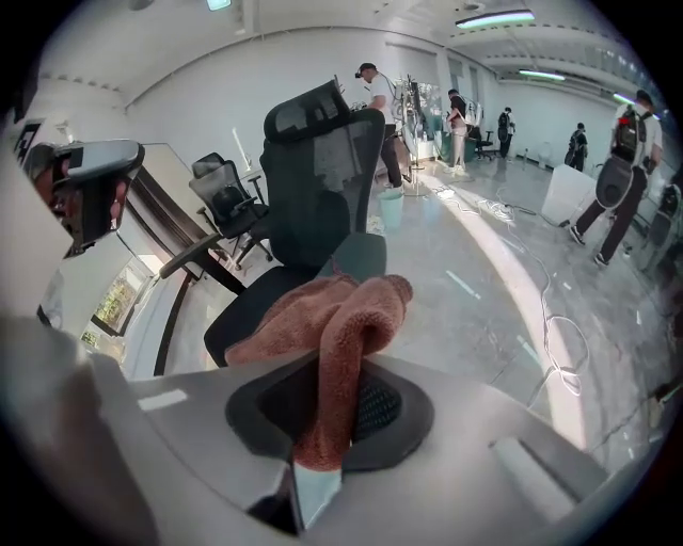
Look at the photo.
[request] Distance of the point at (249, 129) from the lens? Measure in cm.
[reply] It's 168.7 centimetres away.
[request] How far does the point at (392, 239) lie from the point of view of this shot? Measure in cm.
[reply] Somewhere near 136.2 centimetres.
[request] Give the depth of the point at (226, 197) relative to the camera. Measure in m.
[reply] Roughly 1.476 metres from the viewpoint.
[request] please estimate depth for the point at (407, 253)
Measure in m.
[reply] The depth is 1.208 metres.
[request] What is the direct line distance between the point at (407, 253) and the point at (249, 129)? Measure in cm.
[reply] The distance is about 262.5 centimetres.
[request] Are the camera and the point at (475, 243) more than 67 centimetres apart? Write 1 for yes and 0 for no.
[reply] 1
